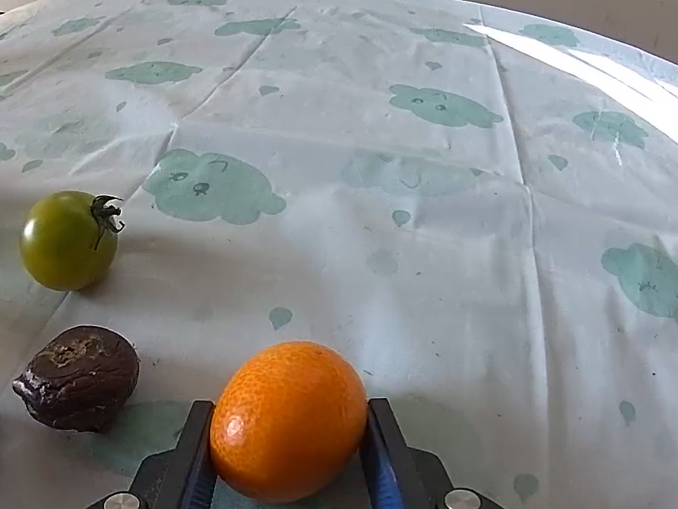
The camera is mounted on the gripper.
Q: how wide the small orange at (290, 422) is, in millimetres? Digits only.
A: 32
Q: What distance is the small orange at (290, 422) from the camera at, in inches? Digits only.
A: 3.7
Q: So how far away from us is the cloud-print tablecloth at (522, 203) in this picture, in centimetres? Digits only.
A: 18.7
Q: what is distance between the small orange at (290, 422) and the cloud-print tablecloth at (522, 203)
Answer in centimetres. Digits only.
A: 15.3
